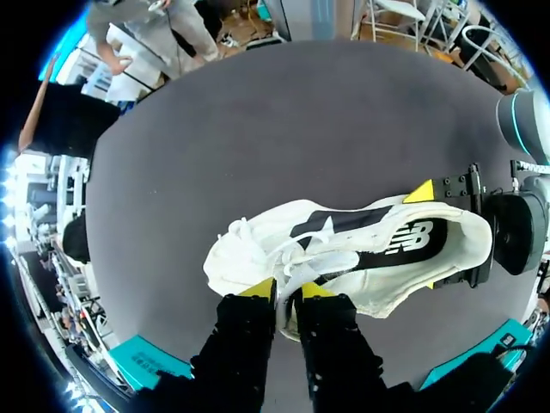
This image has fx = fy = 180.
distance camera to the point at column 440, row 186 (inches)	5.0
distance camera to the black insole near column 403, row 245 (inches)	6.3
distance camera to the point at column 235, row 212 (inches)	9.1
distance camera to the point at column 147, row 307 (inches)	11.0
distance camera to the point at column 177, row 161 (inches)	9.9
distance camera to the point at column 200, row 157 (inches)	9.5
